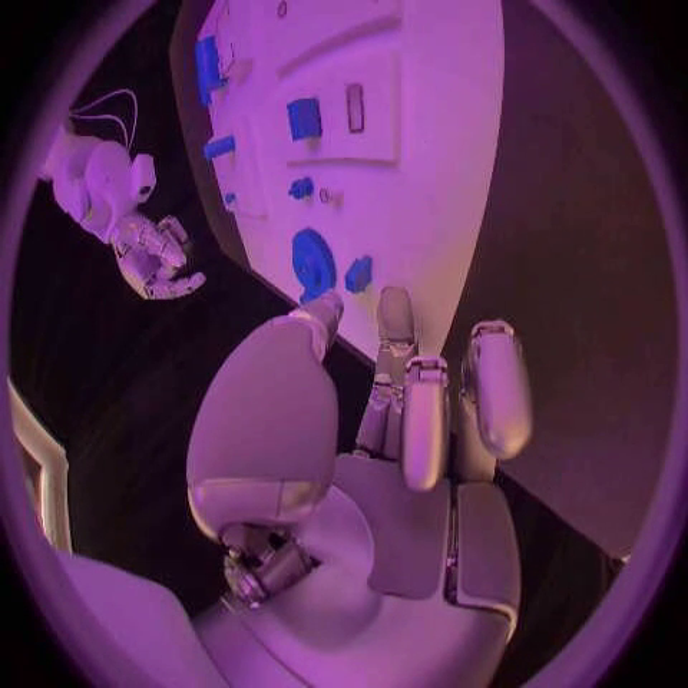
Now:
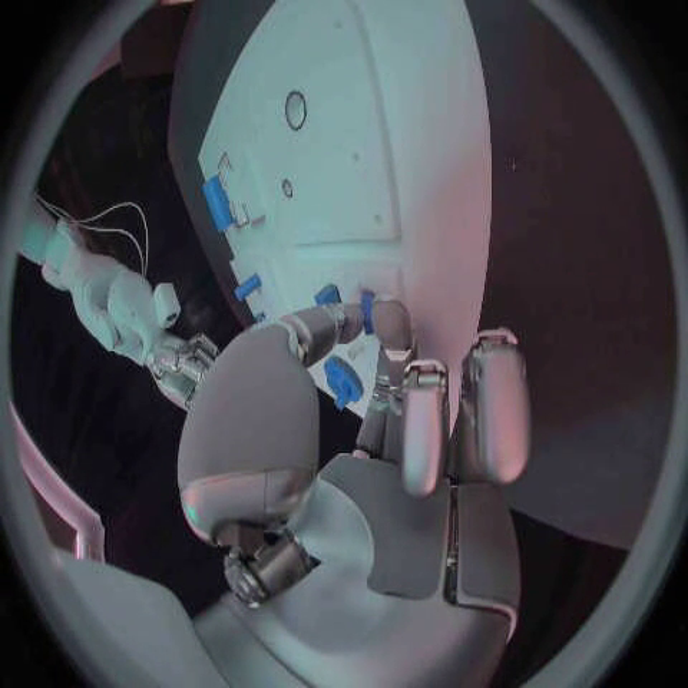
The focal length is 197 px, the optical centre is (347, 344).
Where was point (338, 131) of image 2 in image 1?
out of view
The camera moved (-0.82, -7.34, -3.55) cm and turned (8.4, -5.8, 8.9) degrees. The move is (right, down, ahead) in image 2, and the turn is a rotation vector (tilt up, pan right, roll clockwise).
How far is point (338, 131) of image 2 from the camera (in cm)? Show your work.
Same point in image 1: out of view, so can't triangulate
Estimated depth ≈ 9.9 cm
